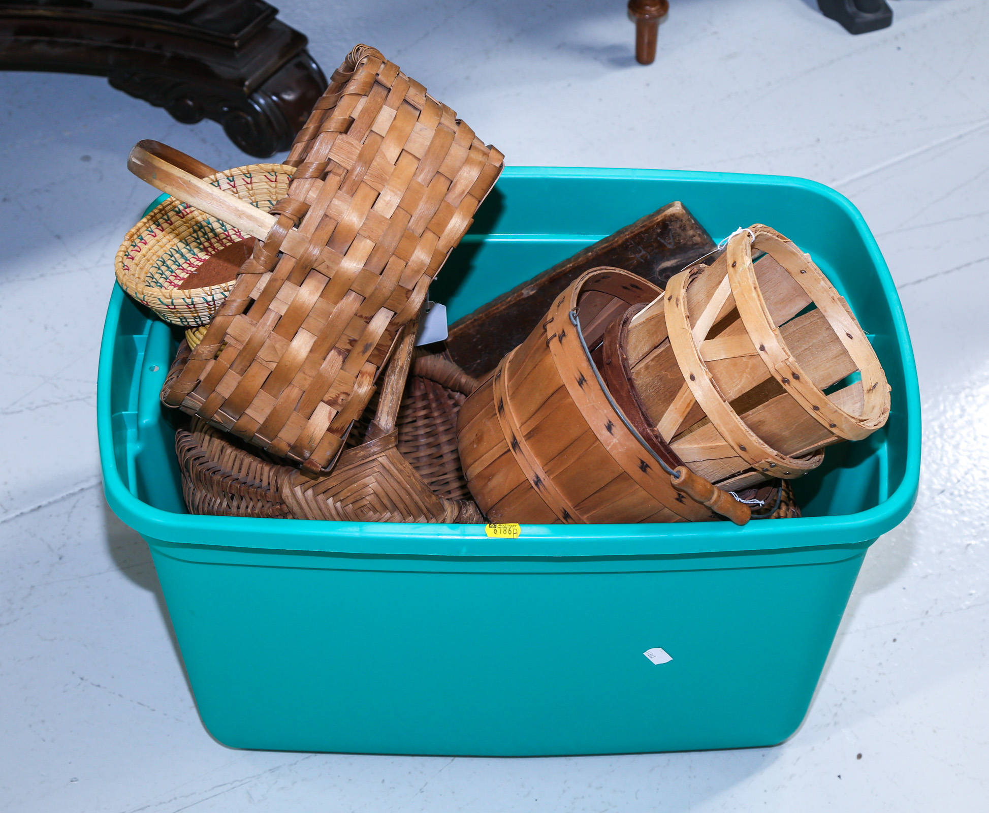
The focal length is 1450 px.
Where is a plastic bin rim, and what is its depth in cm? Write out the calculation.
Position in the image: (536, 534)
Opposite edges: (121, 517), (916, 421)
Size in the image = √((916 - 121)² + (517 - 421)²) = 801 px
Actual size ≈ 55.5 cm
Distance from the camera = focal length · actual size / size in the image = 1450 · 55.5 / 801 = 100.5 cm
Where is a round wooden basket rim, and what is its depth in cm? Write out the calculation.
Position in the image: (587, 404)
Opposite edges: (558, 299), (680, 518)
Size in the image = √((680 - 558)² + (518 - 299)²) = 251 px
Actual size ≈ 18.1 cm
Distance from the camera = focal length · actual size / size in the image = 1450 · 18.1 / 251 = 104.6 cm
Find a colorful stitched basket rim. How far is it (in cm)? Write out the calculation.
Position in the image: (191, 245)
Opposite edges: (137, 301), (268, 164)
Size in the image = √((268 - 137)² + (301 - 164)²) = 190 px
Actual size ≈ 15.9 cm
Distance from the camera = focal length · actual size / size in the image = 1450 · 15.9 / 190 = 121.3 cm
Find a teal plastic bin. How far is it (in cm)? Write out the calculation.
Position in the image: (537, 589)
Opposite edges: (175, 630), (917, 446)
Size in the image = √((917 - 175)² + (630 - 446)²) = 764 px
Actual size ≈ 59.3 cm
Distance from the camera = focal length · actual size / size in the image = 1450 · 59.3 / 764 = 112.5 cm
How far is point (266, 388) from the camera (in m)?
1.01
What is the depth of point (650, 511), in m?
1.05
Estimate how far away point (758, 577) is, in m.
1.06
